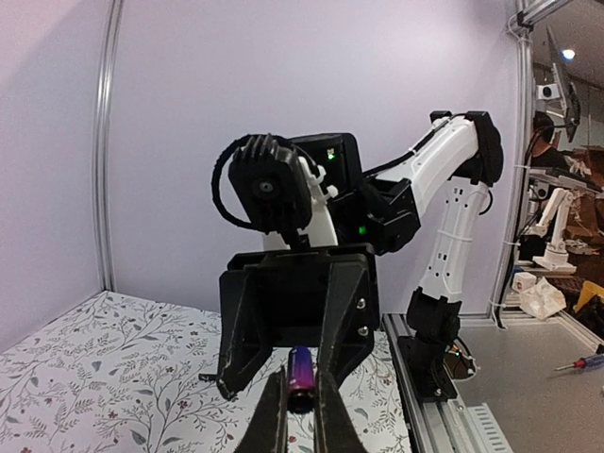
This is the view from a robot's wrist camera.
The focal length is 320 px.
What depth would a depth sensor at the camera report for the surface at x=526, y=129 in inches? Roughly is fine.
approximately 24 in

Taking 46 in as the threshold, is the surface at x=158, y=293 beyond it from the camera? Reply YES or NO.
NO

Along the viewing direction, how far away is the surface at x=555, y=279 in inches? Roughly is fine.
approximately 39 in

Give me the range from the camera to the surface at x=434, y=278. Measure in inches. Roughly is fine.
approximately 18 in

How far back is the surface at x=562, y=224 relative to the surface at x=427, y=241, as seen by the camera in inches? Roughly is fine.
approximately 11 in

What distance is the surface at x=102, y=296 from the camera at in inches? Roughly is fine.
approximately 27 in

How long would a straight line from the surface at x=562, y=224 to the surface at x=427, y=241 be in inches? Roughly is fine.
approximately 32 in

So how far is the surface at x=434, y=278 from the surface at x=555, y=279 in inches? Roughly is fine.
approximately 38 in

